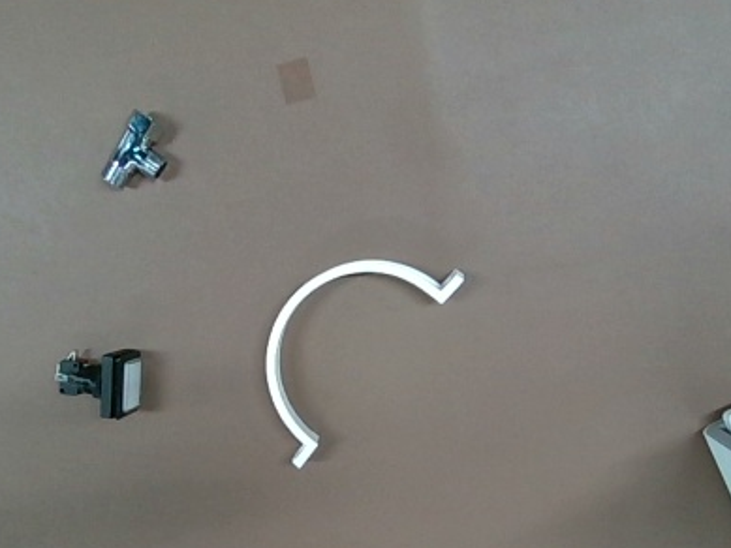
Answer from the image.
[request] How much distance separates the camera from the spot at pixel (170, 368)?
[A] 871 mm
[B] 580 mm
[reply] [B]
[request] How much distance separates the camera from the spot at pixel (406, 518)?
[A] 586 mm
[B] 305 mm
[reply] [A]
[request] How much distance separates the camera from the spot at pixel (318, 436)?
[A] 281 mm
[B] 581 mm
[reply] [B]
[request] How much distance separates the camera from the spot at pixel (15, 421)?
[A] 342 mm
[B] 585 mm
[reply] [B]
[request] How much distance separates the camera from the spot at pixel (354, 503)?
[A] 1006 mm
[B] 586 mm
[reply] [B]
